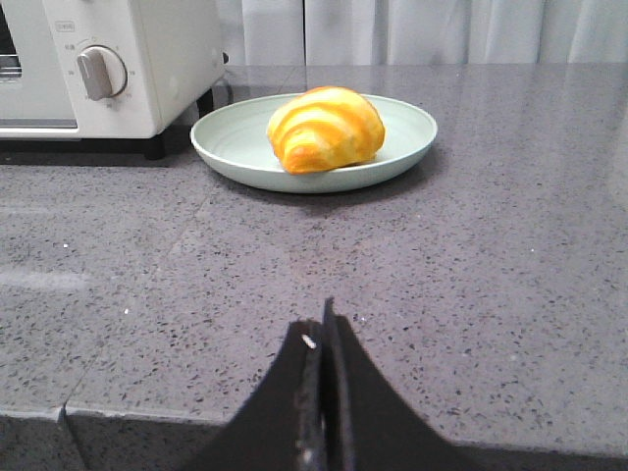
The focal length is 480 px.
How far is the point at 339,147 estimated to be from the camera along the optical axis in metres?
0.304

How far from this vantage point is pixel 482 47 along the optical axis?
27.30 inches

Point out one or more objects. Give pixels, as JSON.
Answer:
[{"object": "plate", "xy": [246, 158]}]

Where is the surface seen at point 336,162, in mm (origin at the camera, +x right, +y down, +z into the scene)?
(16, -39, 306)

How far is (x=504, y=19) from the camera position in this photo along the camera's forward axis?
67.1cm

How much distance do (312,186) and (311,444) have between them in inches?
10.04

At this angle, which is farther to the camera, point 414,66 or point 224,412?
point 414,66

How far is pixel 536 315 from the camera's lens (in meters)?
0.227

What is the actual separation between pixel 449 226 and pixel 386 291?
81mm

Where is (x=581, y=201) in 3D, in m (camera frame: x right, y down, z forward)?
(0.179, -0.015, 0.323)

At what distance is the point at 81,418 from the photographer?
0.613 ft

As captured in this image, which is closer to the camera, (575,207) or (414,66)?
(575,207)

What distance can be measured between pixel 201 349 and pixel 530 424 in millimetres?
134

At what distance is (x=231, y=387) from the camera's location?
0.195 meters

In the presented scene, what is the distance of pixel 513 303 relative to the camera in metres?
0.234

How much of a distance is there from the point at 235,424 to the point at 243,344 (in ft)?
0.477

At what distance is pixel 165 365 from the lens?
206mm
